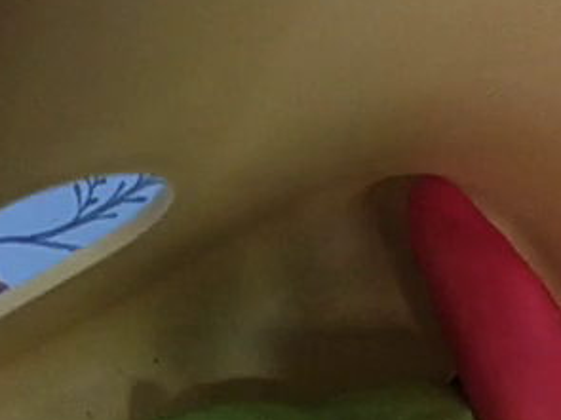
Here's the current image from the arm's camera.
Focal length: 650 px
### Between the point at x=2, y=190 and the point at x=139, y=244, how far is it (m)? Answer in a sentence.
Measured point to point, the point at x=139, y=244 and the point at x=2, y=190 are 0.041 meters apart.

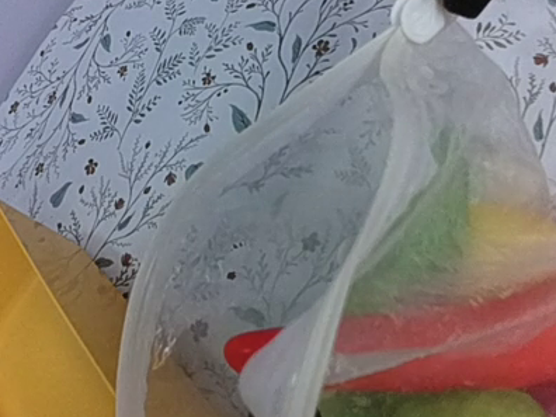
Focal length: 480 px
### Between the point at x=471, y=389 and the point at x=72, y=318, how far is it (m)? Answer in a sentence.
Measured point to point, the point at x=72, y=318 and the point at x=471, y=389 are 0.206 meters apart.

